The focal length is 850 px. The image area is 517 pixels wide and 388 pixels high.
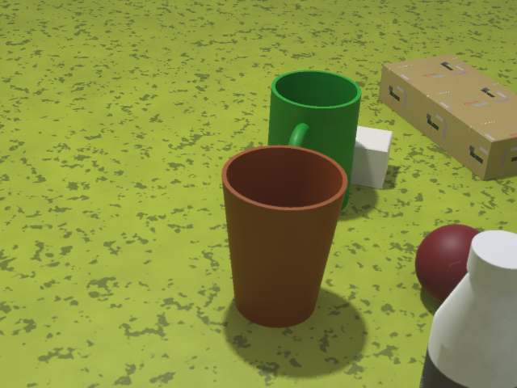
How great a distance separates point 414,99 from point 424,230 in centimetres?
19.0

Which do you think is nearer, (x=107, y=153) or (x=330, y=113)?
(x=330, y=113)

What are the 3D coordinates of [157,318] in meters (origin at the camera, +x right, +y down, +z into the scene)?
(-0.068, 0.084, 0.576)

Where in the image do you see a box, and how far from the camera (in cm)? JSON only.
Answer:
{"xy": [456, 111], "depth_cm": 78.0}

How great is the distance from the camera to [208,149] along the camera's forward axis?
0.778 m

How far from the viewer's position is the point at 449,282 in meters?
0.572

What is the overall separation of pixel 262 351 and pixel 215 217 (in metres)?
0.158

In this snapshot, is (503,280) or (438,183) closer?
(503,280)

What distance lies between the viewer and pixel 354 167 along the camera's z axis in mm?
728

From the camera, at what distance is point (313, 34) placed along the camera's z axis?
1.034m

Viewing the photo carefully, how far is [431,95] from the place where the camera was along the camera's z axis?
80.6 cm

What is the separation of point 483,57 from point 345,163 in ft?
1.312

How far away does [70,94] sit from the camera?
2.826 ft

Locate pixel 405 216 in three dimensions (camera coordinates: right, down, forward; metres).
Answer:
(0.121, 0.018, 0.699)

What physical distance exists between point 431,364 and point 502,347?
4.0 centimetres

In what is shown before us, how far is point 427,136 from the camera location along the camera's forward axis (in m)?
0.818

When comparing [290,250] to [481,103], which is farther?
[481,103]

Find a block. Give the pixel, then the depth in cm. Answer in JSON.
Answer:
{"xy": [371, 157], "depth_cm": 71.9}

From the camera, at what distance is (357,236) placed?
2.200ft
